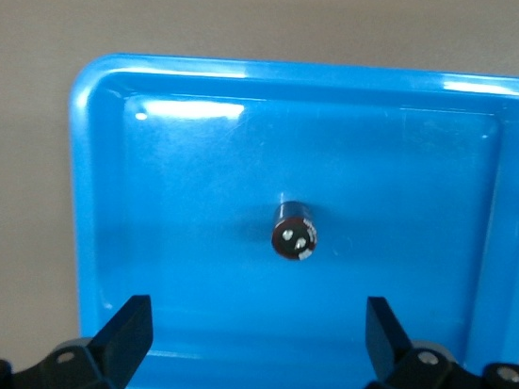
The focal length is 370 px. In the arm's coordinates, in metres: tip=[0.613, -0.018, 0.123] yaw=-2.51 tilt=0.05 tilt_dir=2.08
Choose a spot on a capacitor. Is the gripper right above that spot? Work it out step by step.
Capacitor: at (296, 230)
Where the gripper would land: (269, 236)
Gap right in the picture ≈ 0.019 m
Gap up in the picture ≈ 0.019 m
Picture right, in the arm's axes = (cos(yaw), sin(yaw)) = (cos(-2.51), sin(-2.51)) = (-0.807, -0.590)
Picture up, in the arm's axes = (-sin(yaw), cos(yaw)) = (0.590, -0.807)
Move = gap right × picture right + gap up × picture up = 0.019 × (-0.807, -0.590) + 0.019 × (0.590, -0.807) = (-0.004, -0.027) m
Target = tip + move = (0.613, -0.018) + (-0.004, -0.027) = (0.609, -0.045) m
Distance to move = √((-0.004)² + (-0.027)²) = 0.027 m
Lined up (within 0.02 m)? 0.027 ≥ 0.02, so no
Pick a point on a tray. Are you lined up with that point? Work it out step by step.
Tray: at (307, 67)
Where the gripper would land: (269, 236)
Gap right in the picture ≈ 0.028 m
Gap up in the picture ≈ 0.123 m
Picture right, in the arm's axes = (cos(yaw), sin(yaw)) = (cos(-2.51), sin(-2.51)) = (-0.807, -0.590)
Picture up, in the arm's axes = (-sin(yaw), cos(yaw)) = (0.590, -0.807)
Move = gap right × picture right + gap up × picture up = 0.028 × (-0.807, -0.590) + 0.123 × (0.590, -0.807) = (0.050, -0.116) m
Target = tip + move = (0.613, -0.018) + (0.050, -0.116) = (0.663, -0.134) m
Distance to move = √(0.050² + (-0.116)²) = 0.126 m
Lined up (within 0.02 m)? 0.126 ≥ 0.02, so no
